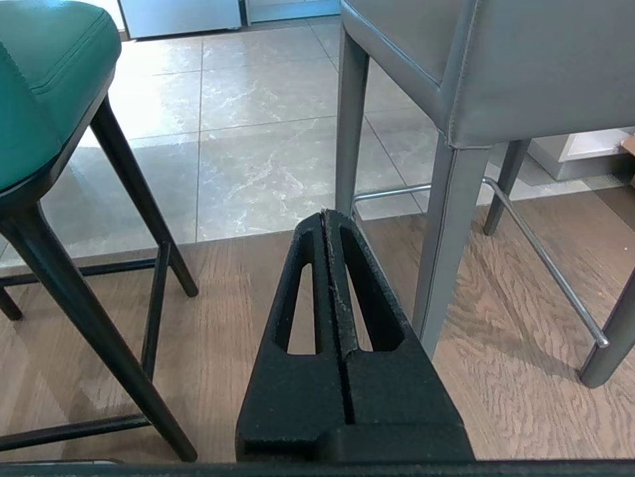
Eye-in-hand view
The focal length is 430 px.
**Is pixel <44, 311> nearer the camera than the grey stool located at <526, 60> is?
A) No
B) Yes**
A) No

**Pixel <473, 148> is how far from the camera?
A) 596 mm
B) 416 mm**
B) 416 mm

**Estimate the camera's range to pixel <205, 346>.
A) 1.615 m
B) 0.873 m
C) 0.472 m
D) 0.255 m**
B) 0.873 m

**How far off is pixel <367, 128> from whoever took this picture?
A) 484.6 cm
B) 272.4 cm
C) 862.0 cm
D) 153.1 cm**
D) 153.1 cm

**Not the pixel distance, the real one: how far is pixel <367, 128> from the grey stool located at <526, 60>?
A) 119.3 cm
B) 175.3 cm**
A) 119.3 cm

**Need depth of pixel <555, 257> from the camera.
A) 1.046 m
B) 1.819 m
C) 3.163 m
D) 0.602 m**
A) 1.046 m

